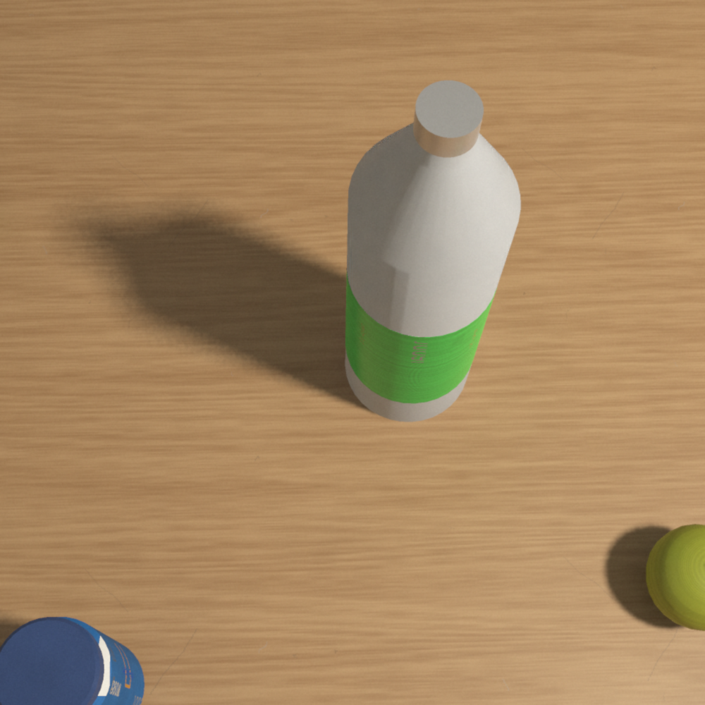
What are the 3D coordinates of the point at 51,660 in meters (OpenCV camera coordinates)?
(-0.157, 0.161, 0.548)

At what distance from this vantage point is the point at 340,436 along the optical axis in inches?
28.73

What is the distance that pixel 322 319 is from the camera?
2.500 feet

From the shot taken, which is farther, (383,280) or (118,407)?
(118,407)

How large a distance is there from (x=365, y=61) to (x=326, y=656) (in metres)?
0.463

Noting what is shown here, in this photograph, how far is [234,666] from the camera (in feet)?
2.205

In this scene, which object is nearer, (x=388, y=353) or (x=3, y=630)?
(x=388, y=353)

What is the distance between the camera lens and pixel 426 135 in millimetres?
461

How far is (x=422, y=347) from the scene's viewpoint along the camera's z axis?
1.985ft

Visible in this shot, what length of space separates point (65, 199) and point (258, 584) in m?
0.328

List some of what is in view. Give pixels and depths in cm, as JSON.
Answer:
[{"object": "bottle", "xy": [425, 255], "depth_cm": 51.0}]

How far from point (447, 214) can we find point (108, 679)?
0.305 metres

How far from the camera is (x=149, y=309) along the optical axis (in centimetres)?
76.3

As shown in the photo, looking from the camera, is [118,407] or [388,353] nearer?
[388,353]

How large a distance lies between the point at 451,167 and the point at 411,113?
0.366m

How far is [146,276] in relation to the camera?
2.536 feet

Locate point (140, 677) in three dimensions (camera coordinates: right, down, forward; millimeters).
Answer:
(-131, 201, 651)

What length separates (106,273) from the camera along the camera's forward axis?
2.537ft
